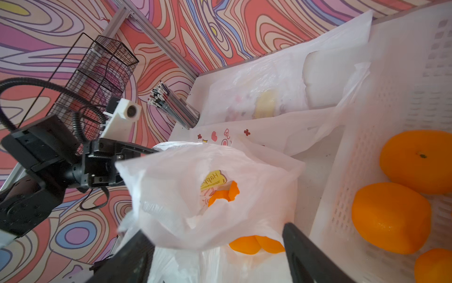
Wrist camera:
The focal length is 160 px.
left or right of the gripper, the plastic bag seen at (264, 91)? From what I can see, right.
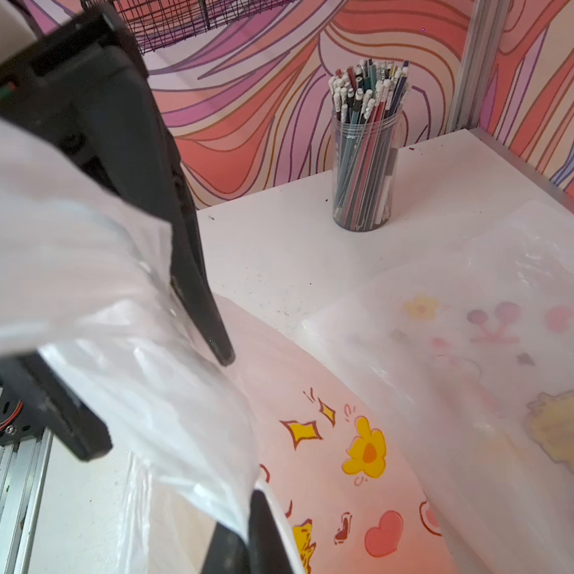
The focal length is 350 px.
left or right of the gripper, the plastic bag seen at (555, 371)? From what I can see, right.
